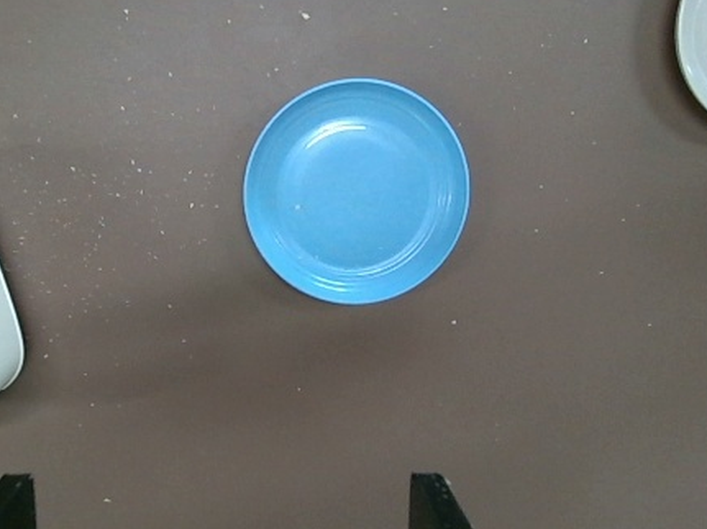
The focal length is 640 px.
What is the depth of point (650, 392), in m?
0.62
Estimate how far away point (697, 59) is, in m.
0.56
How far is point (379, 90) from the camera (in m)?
0.54
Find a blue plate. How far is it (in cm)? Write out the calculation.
Pixel: (355, 176)
Edges: (356, 79), (356, 303)
Span in pixels = 303 - 79 = 224 px
Real span ≈ 19.7 cm
Distance from the camera = focal length × real span / span in pixels = 640 × 19.7 / 224 = 56.3 cm
